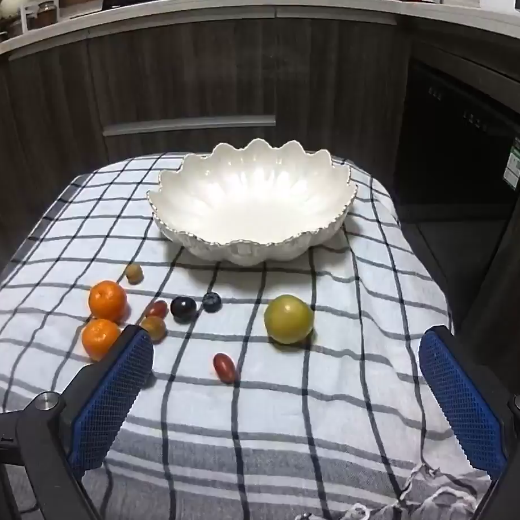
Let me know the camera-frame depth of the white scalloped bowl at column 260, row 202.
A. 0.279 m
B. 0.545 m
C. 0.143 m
B. 0.545 m
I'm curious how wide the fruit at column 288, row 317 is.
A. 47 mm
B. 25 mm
A. 47 mm
